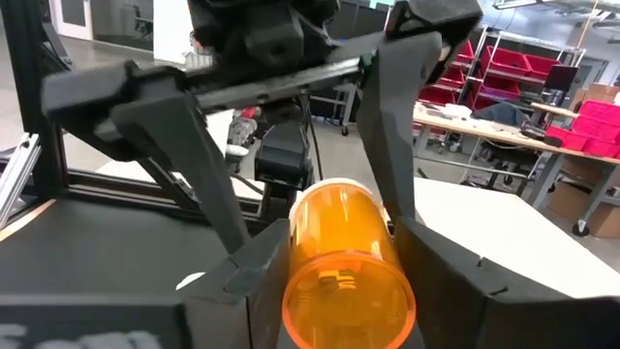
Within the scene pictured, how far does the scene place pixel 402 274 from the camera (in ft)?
0.292

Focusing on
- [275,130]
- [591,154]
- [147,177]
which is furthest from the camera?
[591,154]

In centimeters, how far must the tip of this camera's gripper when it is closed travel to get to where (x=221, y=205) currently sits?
5.0

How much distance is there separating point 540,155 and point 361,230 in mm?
3195

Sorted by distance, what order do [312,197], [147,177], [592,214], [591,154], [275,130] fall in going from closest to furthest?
[312,197]
[275,130]
[147,177]
[591,154]
[592,214]

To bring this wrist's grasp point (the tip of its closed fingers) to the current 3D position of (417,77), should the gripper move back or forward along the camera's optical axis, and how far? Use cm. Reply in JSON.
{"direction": "forward", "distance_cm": 2.3}

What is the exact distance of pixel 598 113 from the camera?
2288 millimetres

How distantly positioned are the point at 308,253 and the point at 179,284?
13.69 inches

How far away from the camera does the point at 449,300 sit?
71 millimetres

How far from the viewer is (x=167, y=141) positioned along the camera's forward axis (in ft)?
0.403

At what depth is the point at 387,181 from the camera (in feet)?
0.437

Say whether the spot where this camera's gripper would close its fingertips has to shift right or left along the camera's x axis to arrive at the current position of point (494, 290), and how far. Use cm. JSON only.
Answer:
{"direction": "right", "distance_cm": 2.4}

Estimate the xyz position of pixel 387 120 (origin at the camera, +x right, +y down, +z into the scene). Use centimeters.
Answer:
(3.2, -2.3, 13.2)

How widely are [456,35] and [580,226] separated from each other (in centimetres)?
358.0

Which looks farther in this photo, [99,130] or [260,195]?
[260,195]

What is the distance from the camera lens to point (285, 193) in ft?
1.653

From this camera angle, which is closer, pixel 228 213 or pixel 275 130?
pixel 228 213

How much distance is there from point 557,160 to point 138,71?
3.269 metres

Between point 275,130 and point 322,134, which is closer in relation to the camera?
point 275,130

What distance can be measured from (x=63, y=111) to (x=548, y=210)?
12.587 ft

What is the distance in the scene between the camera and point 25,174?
0.440 metres

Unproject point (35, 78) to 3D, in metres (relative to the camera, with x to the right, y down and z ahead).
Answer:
(-0.375, -0.133, 0.420)

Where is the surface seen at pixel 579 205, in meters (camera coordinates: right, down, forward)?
(2.461, 0.268, 2.838)

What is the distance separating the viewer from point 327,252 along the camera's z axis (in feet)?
0.299

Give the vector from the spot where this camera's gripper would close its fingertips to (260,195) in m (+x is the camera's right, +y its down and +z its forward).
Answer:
(-0.109, 0.019, 0.490)

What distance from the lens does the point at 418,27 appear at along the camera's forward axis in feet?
0.437

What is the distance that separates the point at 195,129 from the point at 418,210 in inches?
11.94
